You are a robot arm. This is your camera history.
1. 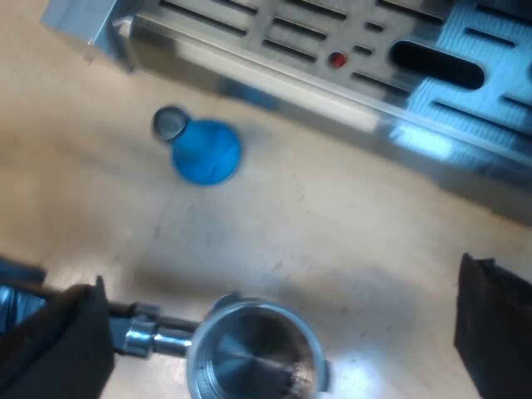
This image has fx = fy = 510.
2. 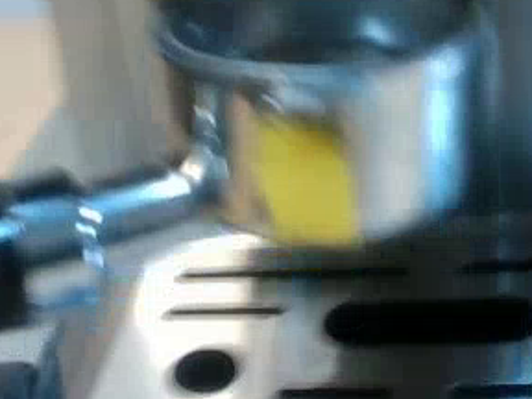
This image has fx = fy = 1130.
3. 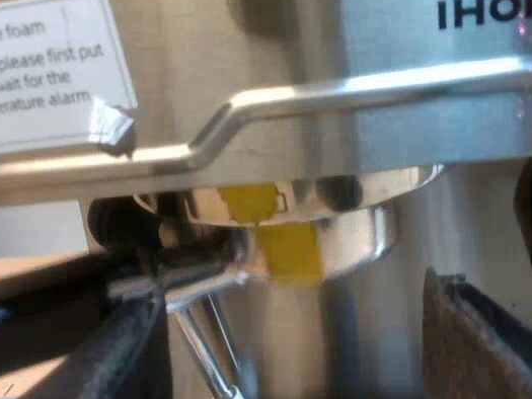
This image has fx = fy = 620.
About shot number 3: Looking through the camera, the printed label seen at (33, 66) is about 0.115 meters away.
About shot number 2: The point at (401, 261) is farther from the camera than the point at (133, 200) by 0.090 meters.
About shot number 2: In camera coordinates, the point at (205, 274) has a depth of 0.339 meters.
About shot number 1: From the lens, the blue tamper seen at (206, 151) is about 0.340 meters away.
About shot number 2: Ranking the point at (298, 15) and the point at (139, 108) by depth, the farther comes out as the point at (139, 108).
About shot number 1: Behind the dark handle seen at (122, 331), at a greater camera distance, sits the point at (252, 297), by 0.092 meters.
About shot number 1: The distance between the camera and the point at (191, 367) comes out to 0.250 meters.
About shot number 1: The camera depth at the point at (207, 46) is 0.329 meters.
